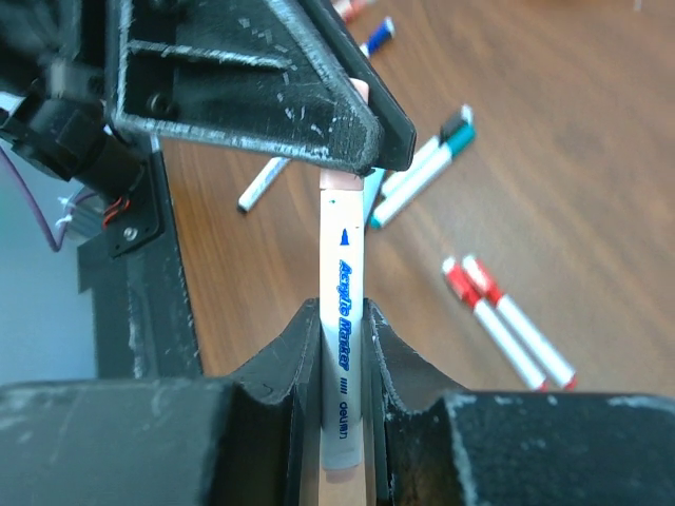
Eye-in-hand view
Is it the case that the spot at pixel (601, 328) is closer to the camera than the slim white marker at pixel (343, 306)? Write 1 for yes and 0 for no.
0
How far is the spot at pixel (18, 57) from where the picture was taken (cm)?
20.0
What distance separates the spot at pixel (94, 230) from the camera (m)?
0.488
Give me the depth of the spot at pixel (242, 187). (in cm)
44.1
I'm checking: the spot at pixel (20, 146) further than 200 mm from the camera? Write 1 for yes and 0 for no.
1
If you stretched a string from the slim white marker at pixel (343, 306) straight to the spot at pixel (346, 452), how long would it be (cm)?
4.3
